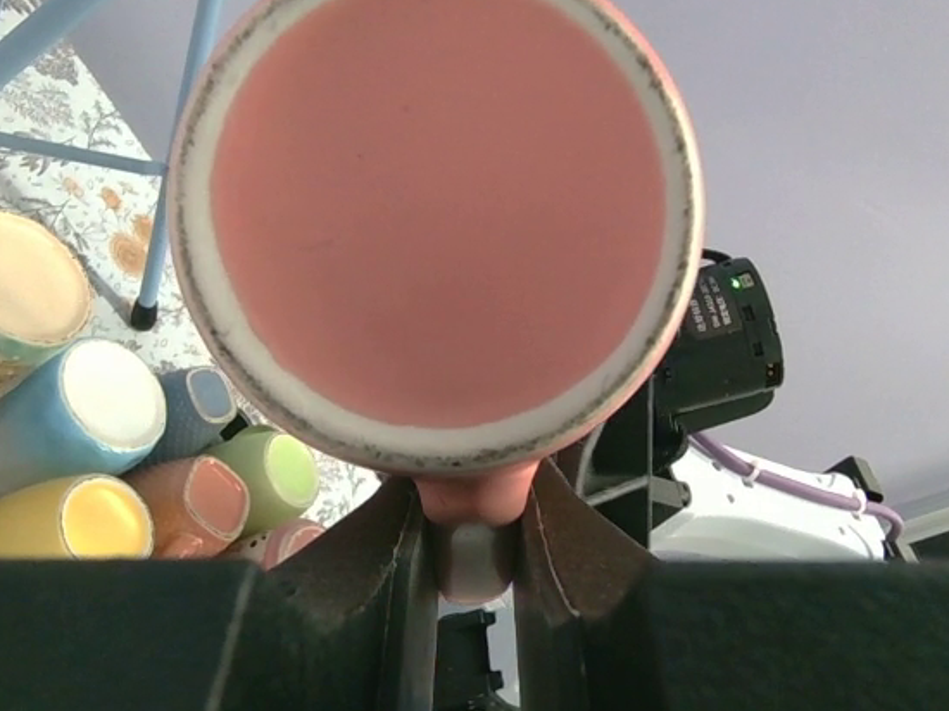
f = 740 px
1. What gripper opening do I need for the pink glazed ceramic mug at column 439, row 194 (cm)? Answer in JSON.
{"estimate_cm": 5.8}
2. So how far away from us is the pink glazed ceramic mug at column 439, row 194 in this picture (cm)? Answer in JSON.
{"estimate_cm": 8.0}
